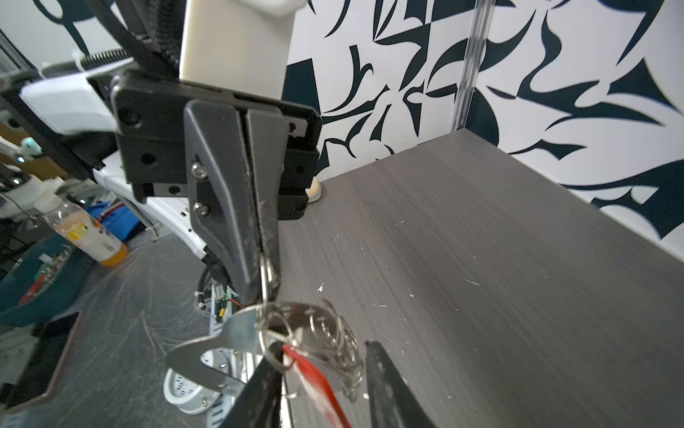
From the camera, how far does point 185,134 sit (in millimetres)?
107

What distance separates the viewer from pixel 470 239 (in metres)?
0.513

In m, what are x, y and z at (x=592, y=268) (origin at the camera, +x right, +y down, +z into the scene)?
(0.484, 0.088, 0.433)

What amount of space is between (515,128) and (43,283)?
1.283 metres

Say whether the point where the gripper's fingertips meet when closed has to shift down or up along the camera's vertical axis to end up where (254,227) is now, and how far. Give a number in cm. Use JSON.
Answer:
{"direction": "up", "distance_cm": 4.7}

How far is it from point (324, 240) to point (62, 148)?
0.455m

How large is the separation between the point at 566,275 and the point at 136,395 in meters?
0.791

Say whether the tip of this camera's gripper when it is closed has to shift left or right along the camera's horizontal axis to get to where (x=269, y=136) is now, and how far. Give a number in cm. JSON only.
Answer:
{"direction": "left", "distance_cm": 2.6}

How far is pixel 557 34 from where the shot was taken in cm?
51.4

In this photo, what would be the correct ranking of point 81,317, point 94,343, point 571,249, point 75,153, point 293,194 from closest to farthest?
point 293,194, point 75,153, point 571,249, point 94,343, point 81,317

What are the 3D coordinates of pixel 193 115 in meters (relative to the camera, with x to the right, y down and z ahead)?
(-0.055, -0.039, 0.099)

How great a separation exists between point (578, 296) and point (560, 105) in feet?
1.329

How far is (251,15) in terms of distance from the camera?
4.31 inches

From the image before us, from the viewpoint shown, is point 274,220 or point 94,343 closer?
point 274,220

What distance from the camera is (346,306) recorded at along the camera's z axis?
0.461 m

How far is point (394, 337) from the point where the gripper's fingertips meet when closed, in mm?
368

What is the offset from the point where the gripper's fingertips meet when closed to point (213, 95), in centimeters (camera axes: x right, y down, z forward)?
(-5.2, -10.4, 1.8)

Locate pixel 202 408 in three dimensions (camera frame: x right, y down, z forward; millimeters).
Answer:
(-192, 279, 371)

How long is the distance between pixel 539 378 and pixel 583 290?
0.180 meters

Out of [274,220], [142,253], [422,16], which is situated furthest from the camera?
[142,253]

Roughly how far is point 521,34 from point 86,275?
48.32 inches

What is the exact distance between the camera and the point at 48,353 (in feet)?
1.606

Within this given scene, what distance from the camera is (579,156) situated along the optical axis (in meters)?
0.540

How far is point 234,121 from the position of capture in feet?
0.350

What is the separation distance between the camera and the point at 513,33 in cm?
59.4

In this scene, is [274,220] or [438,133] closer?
[274,220]

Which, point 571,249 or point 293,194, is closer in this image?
point 293,194
